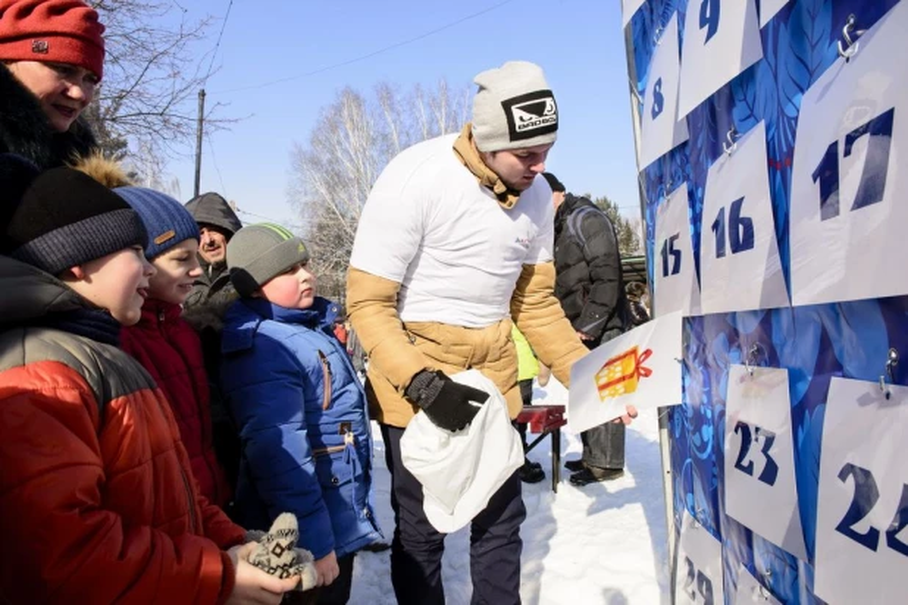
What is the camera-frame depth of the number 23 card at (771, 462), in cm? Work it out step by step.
Opposite edges: (750, 365), (767, 541)
Actual size across the view ≈ 36.0 cm
Size in pixels = √((767 − 750)² + (541 − 365)²) = 177 px
Focal length ≈ 700 px
Depth = focal length × actual size / size in pixels = 700 × 36.0 / 177 = 142.4 cm
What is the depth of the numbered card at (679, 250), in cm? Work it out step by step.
Opposite edges: (676, 188), (690, 316)
Actual size across the view ≈ 35.3 cm
Size in pixels = √((690 − 676)² + (316 − 188)²) = 129 px
Depth = focal length × actual size / size in pixels = 700 × 35.3 / 129 = 191.6 cm
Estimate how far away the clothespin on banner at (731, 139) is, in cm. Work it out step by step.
Opposite edges: (734, 128), (727, 155)
Actual size across the view ≈ 6.1 cm
Size in pixels = √((734 − 727)² + (155 − 128)²) = 28 px
Depth = focal length × actual size / size in pixels = 700 × 6.1 / 28 = 152.5 cm
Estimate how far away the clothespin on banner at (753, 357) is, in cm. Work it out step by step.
Opposite edges: (757, 342), (748, 374)
Actual size across the view ≈ 7.2 cm
Size in pixels = √((757 − 748)² + (374 − 342)²) = 33 px
Depth = focal length × actual size / size in pixels = 700 × 7.2 / 33 = 152.7 cm
